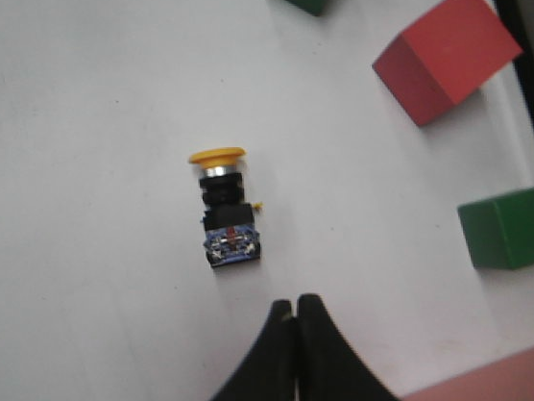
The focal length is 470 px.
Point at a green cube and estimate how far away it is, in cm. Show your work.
Location: (515, 230)
Endpoints: (506, 193), (526, 265)
Apparent size = √((526 - 506)² + (265 - 193)²) = 75 px
True size ≈ 4.8 cm
Depth = focal length · true size / apparent size = 470 · 4.8 / 75 = 30.1 cm
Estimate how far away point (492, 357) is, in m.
0.357
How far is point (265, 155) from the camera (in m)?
0.342
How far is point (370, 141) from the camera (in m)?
0.353
